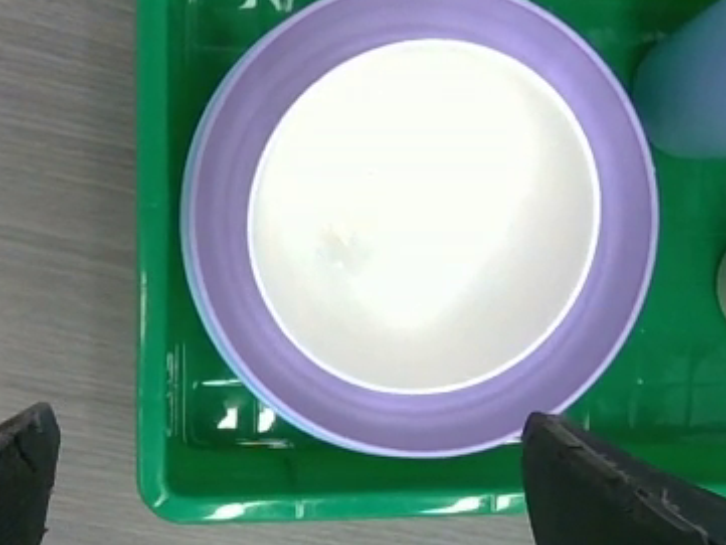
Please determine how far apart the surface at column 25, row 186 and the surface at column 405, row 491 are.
Roughly 21.3 centimetres
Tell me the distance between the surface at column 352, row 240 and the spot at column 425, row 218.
Roughly 3.5 centimetres
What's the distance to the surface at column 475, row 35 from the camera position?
Roughly 34.9 centimetres
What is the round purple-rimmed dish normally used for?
Holding or serving food
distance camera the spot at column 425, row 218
Roughly 35.9 centimetres
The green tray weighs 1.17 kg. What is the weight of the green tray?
1.17 kg
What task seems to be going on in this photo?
A gripper seems to be getting ready to handle dishware on a green tray.
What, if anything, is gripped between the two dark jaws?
Nothing; they're open
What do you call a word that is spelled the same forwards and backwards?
A palindrome
